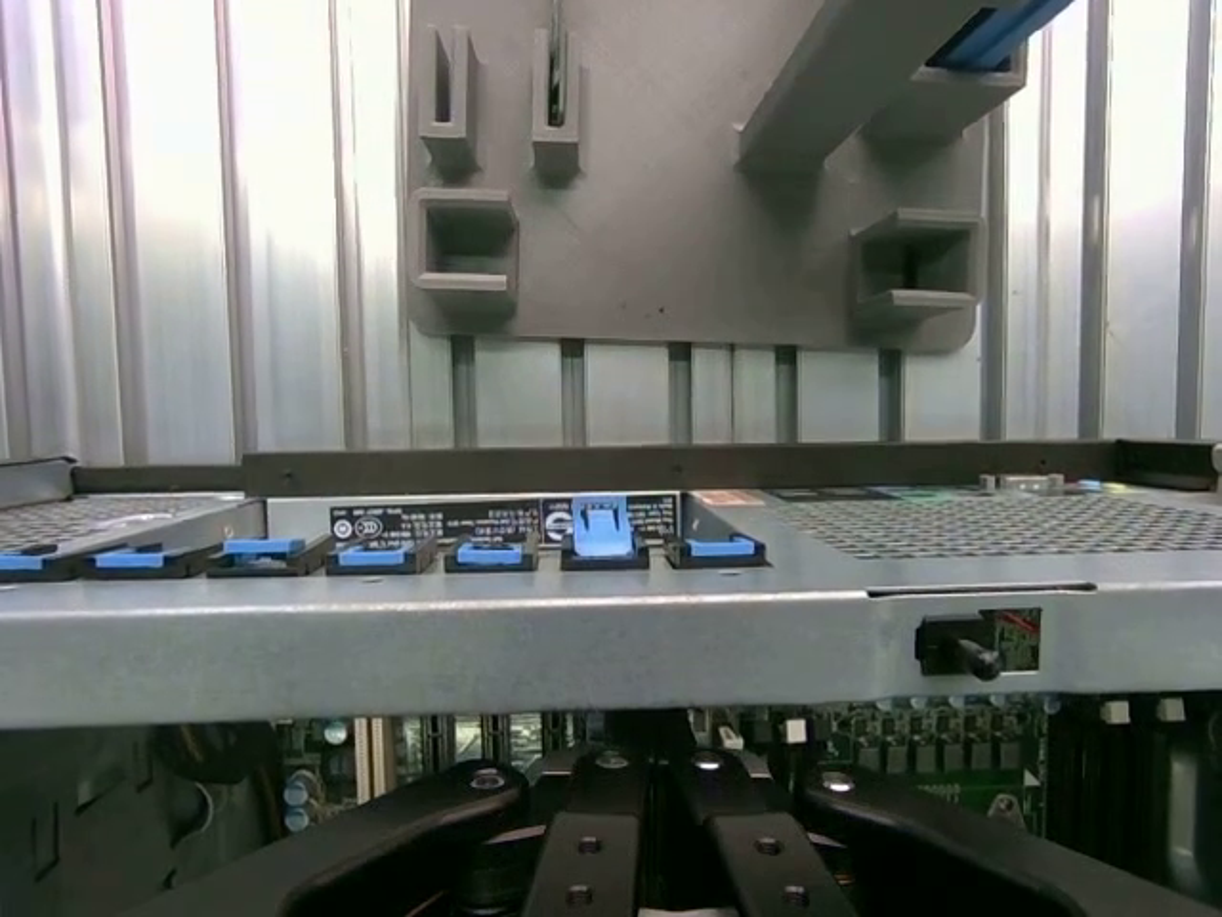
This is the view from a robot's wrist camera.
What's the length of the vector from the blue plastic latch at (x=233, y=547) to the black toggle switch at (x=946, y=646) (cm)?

11.9cm

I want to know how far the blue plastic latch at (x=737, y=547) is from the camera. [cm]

13.3cm

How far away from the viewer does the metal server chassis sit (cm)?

11.1cm

